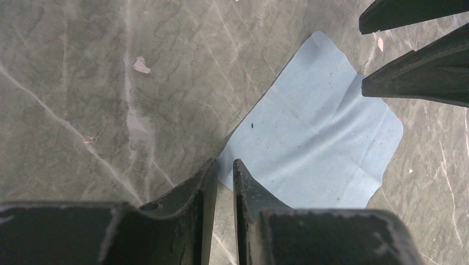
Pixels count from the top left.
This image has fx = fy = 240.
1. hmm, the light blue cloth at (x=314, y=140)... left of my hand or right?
right
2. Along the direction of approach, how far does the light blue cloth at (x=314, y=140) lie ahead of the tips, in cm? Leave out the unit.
3.1
